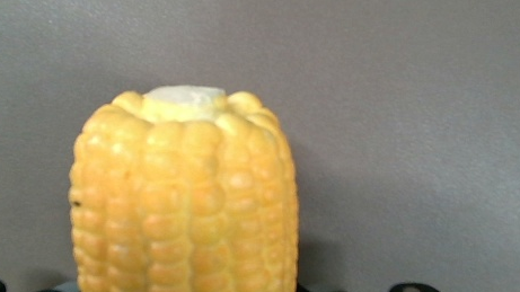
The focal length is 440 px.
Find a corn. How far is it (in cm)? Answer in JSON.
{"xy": [183, 194], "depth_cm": 9.9}
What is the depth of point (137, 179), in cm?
9.9
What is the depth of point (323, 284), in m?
0.123
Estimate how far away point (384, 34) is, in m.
0.148
